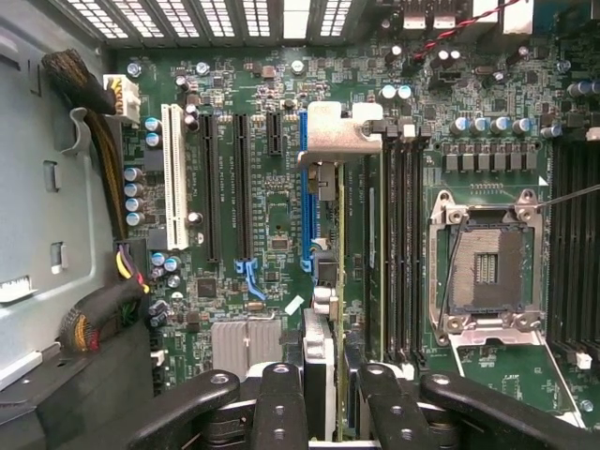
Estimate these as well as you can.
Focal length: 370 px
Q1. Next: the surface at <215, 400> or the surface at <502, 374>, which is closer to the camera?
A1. the surface at <215, 400>

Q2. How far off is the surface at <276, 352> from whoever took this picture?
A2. around 235 mm

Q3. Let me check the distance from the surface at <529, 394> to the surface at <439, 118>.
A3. around 197 mm

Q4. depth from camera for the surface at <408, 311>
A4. around 240 mm

